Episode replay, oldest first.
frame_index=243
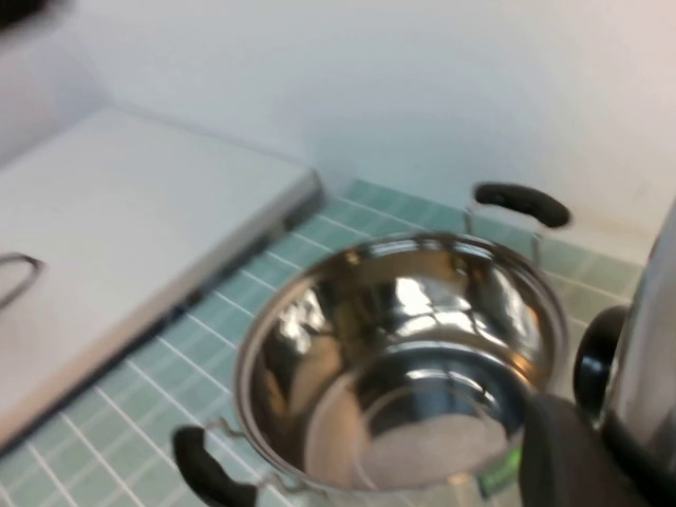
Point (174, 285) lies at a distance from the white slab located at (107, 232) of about eighteen centimetres.
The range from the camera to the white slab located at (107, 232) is ninety-two centimetres.
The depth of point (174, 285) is eighty centimetres.
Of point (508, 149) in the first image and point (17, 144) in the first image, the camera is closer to point (508, 149) in the first image.
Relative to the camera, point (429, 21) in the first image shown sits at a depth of fifty-eight centimetres.
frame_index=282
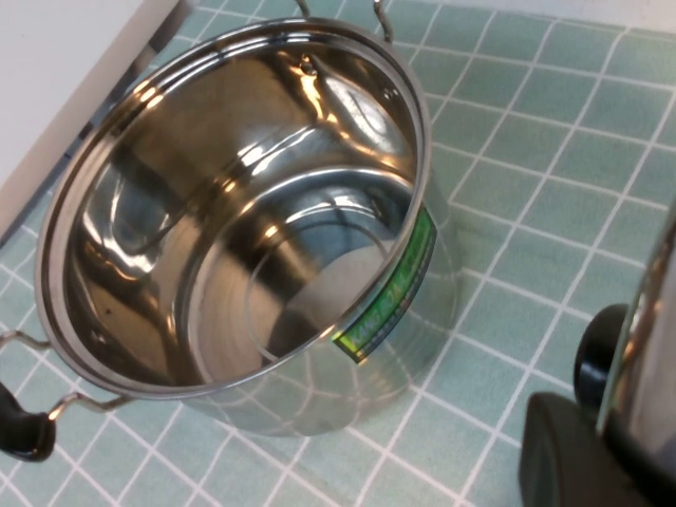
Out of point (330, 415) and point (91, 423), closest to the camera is point (330, 415).
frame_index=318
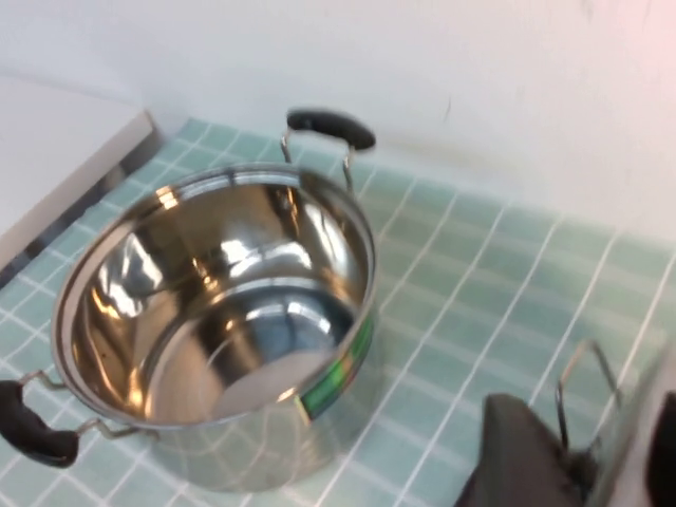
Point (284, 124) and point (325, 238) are twenty-five centimetres apart.
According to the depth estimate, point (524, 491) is eight centimetres from the camera.
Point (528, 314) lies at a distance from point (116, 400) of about thirty-three centimetres.
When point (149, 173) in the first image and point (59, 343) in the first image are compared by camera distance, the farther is point (149, 173) in the first image.
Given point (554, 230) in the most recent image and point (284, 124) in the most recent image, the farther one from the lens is point (284, 124) in the most recent image.
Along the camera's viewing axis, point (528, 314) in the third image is fifty-three centimetres out.
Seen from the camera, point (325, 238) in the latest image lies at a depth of fifty-three centimetres.
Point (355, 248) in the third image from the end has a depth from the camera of fifty-two centimetres.
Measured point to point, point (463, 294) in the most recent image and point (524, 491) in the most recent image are forty-eight centimetres apart.
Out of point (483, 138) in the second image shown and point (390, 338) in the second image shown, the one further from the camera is point (483, 138) in the second image shown.
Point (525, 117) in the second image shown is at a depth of forty-five centimetres.
